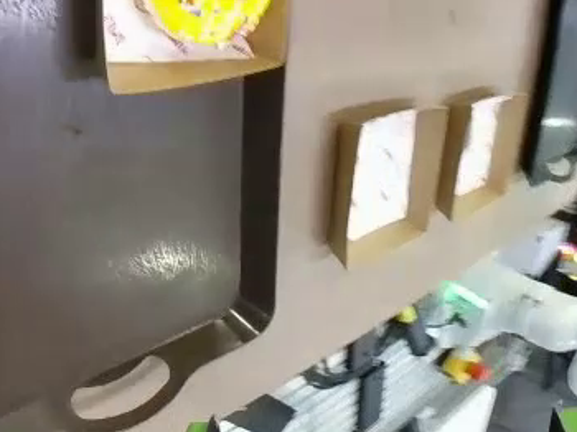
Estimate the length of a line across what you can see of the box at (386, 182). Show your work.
Actual size: about 15.3 cm
Opposite edges: (382, 257), (392, 102)
Size in pixels = sqrt((392 - 382)^2 + (257 - 102)^2) = 155 px
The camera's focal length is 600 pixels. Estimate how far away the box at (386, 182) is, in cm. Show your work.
Distance from the camera = focal length * actual size / size in pixels = 600 * 15.3 / 155 = 59.2 cm
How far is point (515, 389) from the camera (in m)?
4.08
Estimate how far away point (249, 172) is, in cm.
43.4
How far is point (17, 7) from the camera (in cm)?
25.8
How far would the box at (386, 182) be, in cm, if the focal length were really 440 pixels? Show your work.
Distance from the camera = focal length * actual size / size in pixels = 440 * 15.3 / 155 = 43.4 cm
